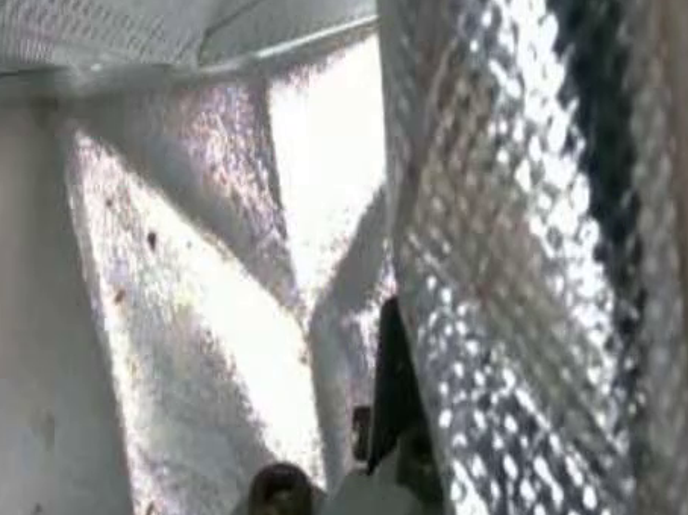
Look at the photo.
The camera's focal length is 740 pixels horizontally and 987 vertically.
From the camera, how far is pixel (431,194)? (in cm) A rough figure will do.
8 cm
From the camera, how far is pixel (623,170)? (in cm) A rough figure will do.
7 cm
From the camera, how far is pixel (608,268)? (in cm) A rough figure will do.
7 cm
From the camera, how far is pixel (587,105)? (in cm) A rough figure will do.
7 cm
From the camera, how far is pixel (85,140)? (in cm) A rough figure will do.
28 cm
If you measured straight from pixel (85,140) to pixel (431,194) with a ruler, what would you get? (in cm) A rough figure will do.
23 cm
